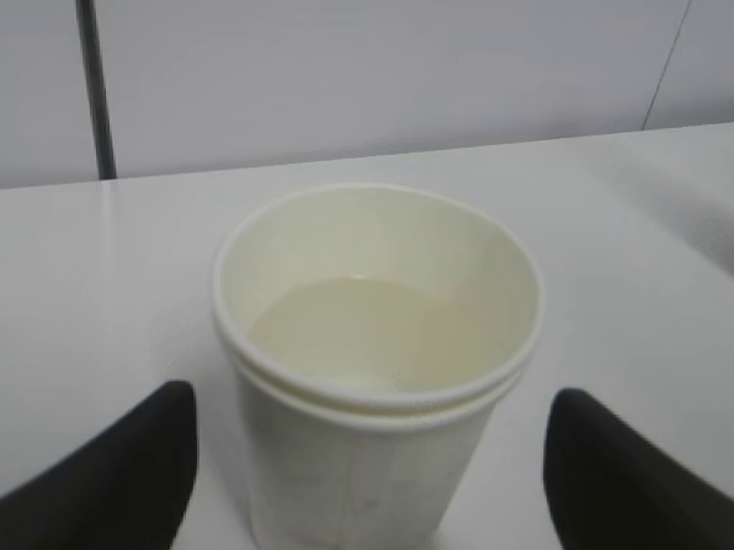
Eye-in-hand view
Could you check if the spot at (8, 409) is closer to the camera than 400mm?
Yes.

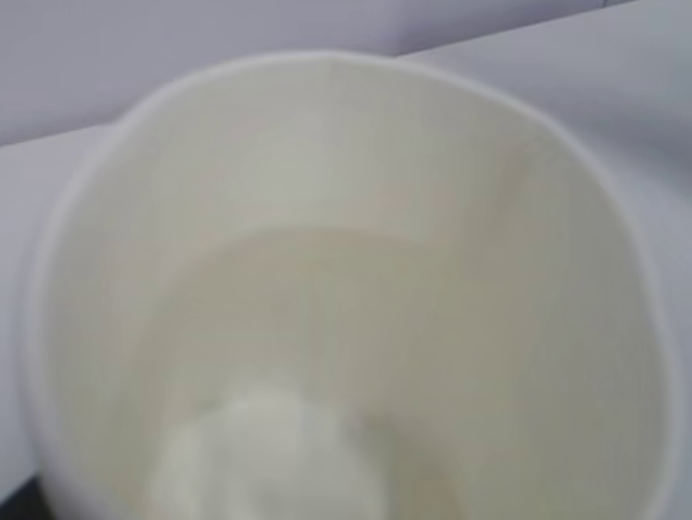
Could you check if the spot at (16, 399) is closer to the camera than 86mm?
No.

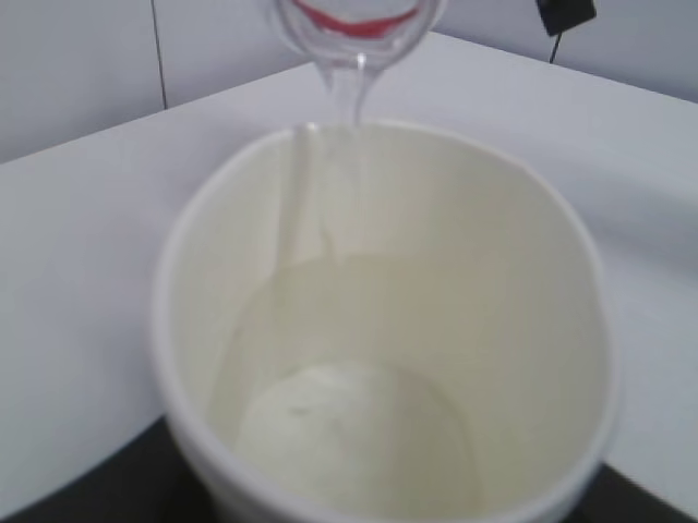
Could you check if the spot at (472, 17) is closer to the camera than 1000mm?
Yes.

